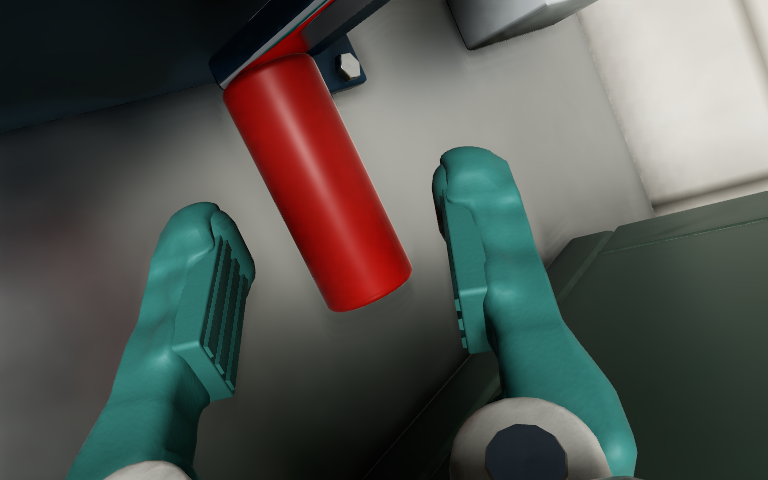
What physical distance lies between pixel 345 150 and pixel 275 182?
0.02 meters

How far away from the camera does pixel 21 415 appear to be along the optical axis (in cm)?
12.5

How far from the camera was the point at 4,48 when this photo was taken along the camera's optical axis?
9.5 cm

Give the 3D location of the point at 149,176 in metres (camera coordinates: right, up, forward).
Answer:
(-0.069, 0.019, 0.158)

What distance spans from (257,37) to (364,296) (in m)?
0.06

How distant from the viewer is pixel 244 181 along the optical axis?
0.18 metres

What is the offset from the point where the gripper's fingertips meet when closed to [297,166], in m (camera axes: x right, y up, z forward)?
(-0.008, 0.011, -0.011)

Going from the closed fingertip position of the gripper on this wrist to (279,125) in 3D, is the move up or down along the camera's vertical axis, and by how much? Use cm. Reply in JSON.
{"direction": "up", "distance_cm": 1.9}

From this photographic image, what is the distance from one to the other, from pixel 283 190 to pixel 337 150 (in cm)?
1.4

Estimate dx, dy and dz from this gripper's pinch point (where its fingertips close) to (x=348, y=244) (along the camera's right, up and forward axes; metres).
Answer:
(0.003, -0.006, -0.008)

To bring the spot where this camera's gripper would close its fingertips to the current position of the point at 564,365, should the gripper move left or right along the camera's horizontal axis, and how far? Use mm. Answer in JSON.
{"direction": "right", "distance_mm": 35}

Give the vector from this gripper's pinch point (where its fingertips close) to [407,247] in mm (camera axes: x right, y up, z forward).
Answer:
(20, -8, 107)

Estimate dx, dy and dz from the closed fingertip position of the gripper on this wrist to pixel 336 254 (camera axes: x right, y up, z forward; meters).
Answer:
(0.000, -0.008, -0.008)

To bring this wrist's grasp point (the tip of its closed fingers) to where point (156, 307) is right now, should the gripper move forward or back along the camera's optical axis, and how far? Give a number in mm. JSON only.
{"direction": "back", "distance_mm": 21}

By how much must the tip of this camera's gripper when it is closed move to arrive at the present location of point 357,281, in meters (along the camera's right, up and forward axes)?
(0.004, -0.014, -0.007)

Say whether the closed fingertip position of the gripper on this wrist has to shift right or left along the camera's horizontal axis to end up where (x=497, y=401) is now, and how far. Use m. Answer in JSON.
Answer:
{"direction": "right", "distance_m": 0.025}

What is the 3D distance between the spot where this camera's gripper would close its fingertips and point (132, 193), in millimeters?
69

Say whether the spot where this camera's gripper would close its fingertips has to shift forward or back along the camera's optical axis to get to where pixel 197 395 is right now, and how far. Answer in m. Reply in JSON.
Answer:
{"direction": "back", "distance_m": 0.028}

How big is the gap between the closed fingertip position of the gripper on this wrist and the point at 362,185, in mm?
10

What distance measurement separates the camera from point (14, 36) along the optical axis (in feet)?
0.30
